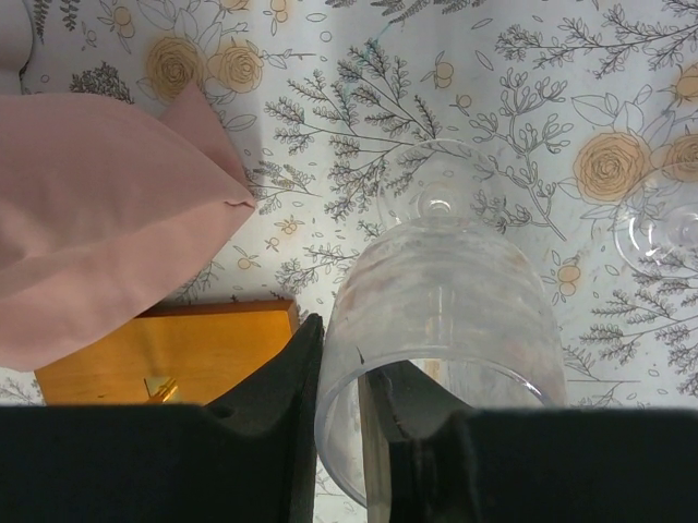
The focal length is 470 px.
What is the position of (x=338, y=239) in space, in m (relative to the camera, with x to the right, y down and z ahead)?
(-0.007, -0.014, 0.302)

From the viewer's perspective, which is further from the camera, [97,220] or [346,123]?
[346,123]

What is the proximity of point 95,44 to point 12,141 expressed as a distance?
180 millimetres

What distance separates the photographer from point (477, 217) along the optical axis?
0.284 meters

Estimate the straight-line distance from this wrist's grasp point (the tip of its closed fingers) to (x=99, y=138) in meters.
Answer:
0.115

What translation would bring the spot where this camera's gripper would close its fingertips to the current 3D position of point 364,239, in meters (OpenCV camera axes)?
(0.012, -0.034, 0.151)

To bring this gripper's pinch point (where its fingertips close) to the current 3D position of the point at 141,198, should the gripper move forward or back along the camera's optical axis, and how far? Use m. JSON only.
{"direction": "forward", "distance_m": 0.038}

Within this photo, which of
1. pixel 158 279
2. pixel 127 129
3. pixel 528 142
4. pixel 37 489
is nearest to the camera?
pixel 37 489

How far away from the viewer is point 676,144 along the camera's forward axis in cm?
25.5

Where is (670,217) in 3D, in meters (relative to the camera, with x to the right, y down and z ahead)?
(0.182, -0.025, 0.267)

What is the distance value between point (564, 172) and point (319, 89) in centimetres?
14.9

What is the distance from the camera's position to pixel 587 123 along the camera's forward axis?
0.259 meters

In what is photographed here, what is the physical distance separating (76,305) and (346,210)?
19.1 cm

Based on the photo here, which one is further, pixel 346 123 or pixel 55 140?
pixel 346 123

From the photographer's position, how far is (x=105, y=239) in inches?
6.98

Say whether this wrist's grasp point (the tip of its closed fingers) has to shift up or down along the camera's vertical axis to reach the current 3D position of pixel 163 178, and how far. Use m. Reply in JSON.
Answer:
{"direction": "up", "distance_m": 0.055}

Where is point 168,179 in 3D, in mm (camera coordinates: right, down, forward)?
(-77, -35, 201)

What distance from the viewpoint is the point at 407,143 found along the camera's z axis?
27.7 centimetres

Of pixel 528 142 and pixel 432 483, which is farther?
pixel 528 142

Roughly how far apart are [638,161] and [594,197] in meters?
0.028

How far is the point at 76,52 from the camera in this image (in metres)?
0.290

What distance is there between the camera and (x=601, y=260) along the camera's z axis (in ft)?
0.923

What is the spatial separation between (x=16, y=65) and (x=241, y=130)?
14.8 cm

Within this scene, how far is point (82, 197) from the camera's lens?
162mm

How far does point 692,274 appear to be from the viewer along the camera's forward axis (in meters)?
0.275

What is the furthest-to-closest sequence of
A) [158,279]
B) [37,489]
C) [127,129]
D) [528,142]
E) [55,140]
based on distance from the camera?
1. [158,279]
2. [528,142]
3. [127,129]
4. [55,140]
5. [37,489]

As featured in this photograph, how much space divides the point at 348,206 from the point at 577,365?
18.0cm
